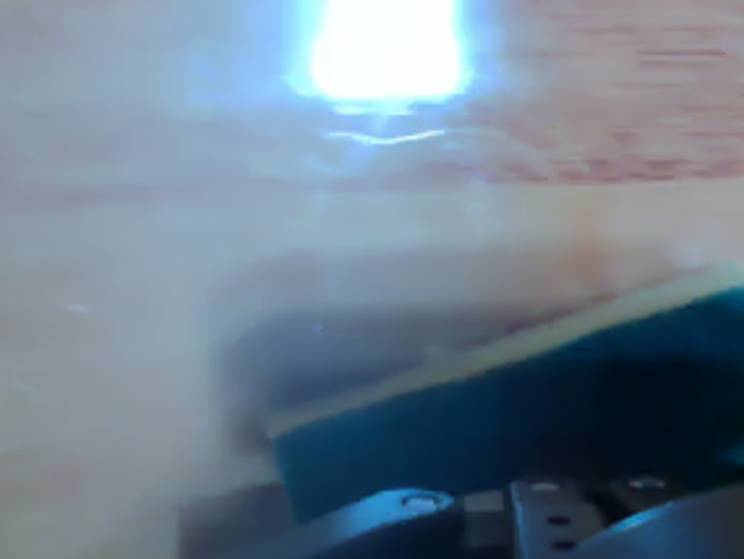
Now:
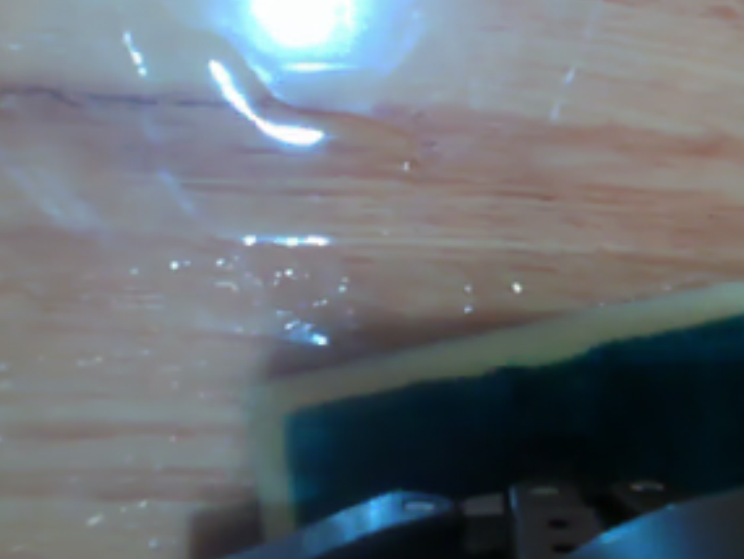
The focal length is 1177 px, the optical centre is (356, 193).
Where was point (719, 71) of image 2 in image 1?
out of view
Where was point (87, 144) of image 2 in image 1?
out of view
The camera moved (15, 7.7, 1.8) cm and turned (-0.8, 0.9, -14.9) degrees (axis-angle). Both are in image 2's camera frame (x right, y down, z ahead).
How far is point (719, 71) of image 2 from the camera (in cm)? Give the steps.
Same point in image 1: out of view, so can't triangulate
Estimated depth ~ 23.1 cm
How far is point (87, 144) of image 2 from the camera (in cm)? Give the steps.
Same point in image 1: out of view, so can't triangulate
Estimated depth ~ 22.7 cm
